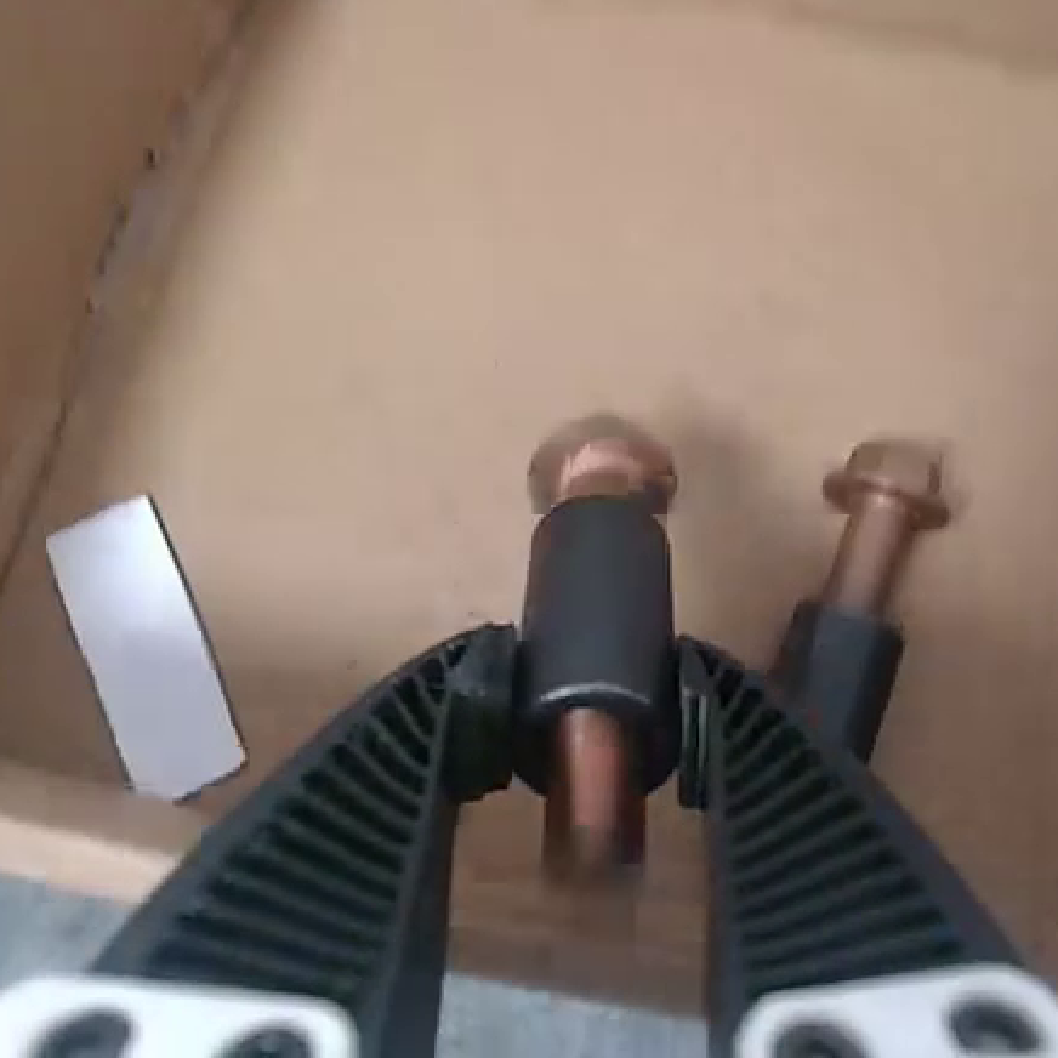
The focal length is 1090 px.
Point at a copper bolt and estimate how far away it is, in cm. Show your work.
Pixel: (884, 488)
Edges: (883, 608), (887, 440)
Size in pixels = √((887 - 883)² + (608 - 440)²) = 168 px
Real size ≈ 2.9 cm
Depth = focal length × real size / size in pixels = 1090 × 2.9 / 168 = 18.8 cm
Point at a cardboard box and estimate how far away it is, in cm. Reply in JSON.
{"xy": [265, 209], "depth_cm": 20.8}
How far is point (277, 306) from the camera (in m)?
0.201
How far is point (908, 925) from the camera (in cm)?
8.8
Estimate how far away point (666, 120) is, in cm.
21.9
